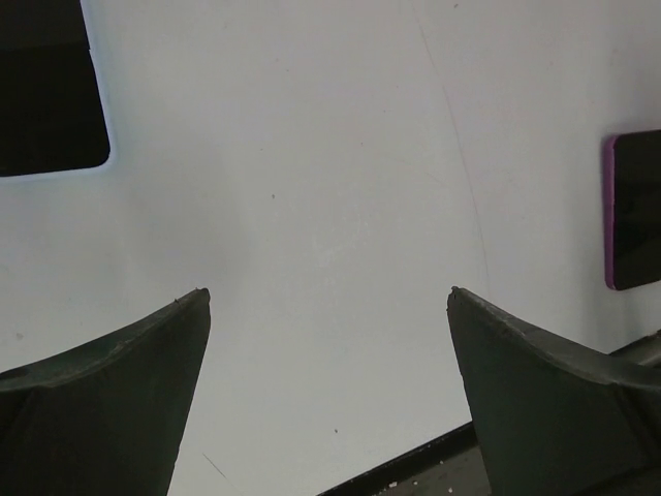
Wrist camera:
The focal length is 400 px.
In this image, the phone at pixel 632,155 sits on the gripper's right.
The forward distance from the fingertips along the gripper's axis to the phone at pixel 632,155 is 21.5 centimeters.
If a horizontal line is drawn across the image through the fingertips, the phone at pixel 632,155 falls above it.
